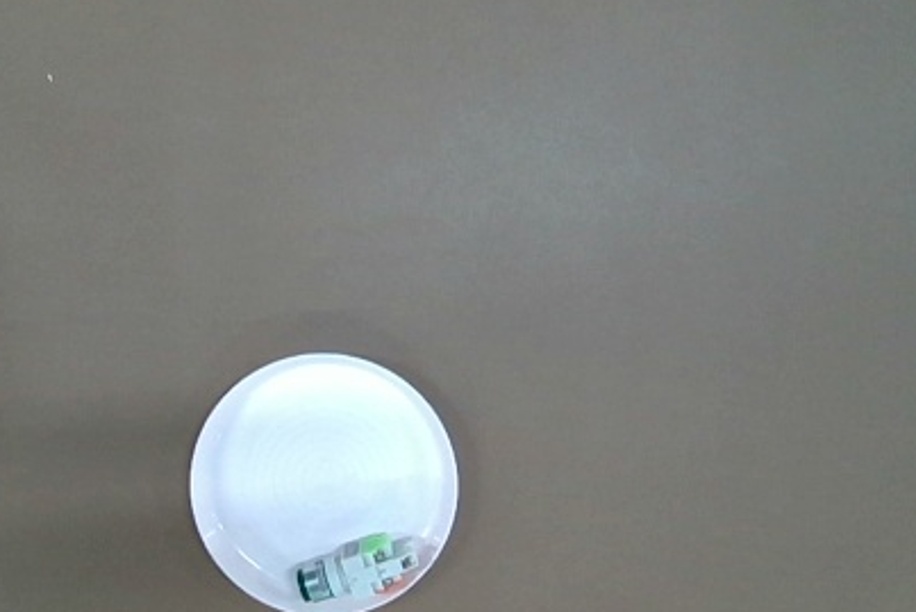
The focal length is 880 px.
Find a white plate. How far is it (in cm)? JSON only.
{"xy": [326, 451], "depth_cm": 61.9}
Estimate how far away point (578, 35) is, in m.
0.60
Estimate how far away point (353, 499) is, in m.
0.62
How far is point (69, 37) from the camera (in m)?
0.60
